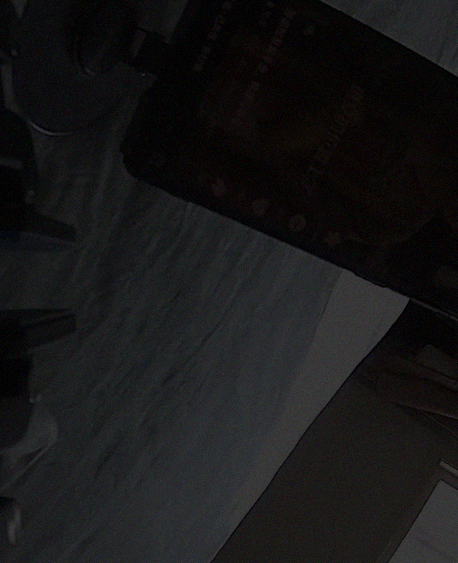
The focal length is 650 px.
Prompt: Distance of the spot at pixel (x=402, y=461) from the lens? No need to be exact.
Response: 106 inches.

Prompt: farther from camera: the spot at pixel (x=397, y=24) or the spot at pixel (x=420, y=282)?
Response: The spot at pixel (x=397, y=24).

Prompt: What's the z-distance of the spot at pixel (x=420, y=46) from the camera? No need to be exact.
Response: 25 inches.

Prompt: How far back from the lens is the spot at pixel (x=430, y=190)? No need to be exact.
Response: 8 inches.

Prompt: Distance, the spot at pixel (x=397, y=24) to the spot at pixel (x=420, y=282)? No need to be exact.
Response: 15 inches.

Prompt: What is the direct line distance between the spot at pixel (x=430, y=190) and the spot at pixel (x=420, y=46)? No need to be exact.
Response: 20 inches.

